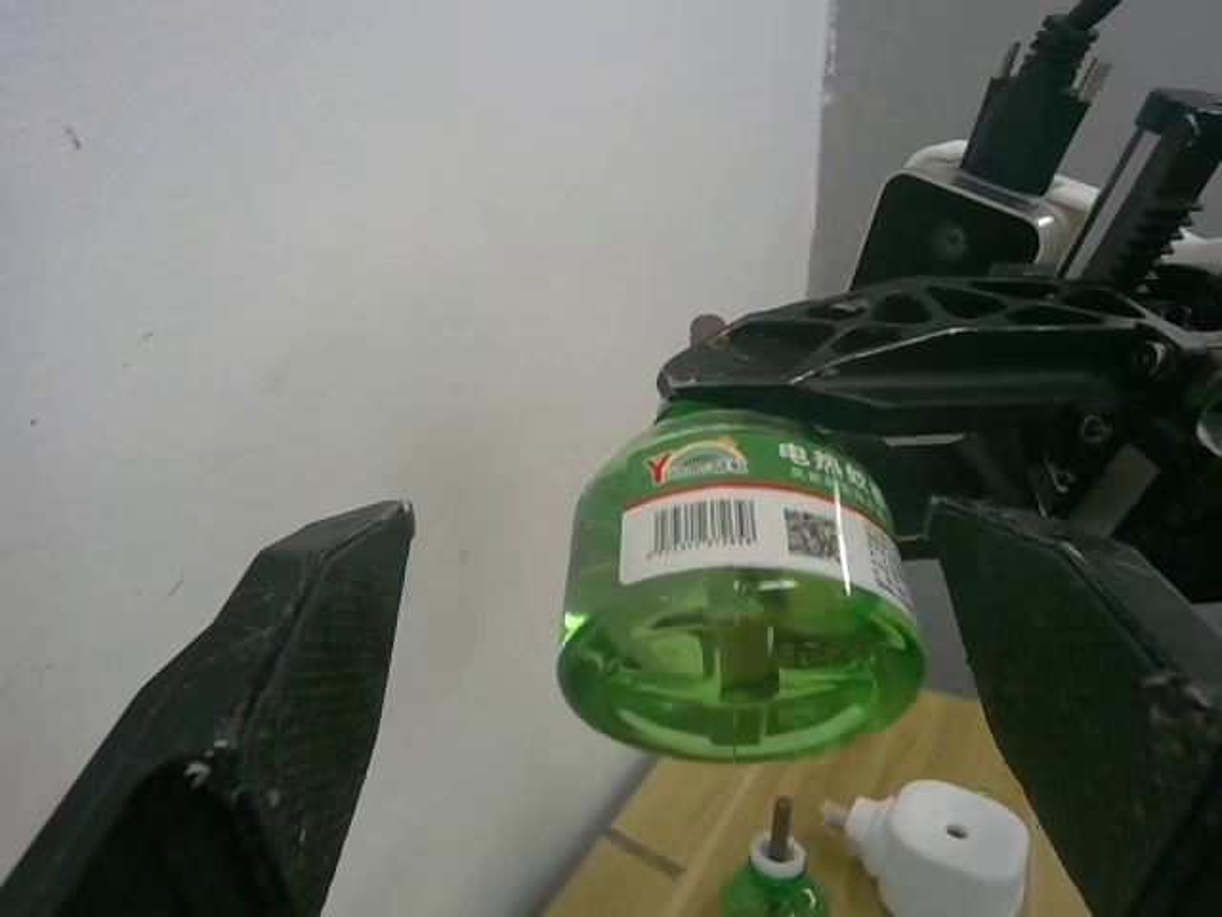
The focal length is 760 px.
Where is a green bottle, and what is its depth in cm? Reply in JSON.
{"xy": [739, 629], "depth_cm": 8.5}
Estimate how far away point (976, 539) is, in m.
0.089
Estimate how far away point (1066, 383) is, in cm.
11.2
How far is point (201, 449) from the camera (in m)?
0.219
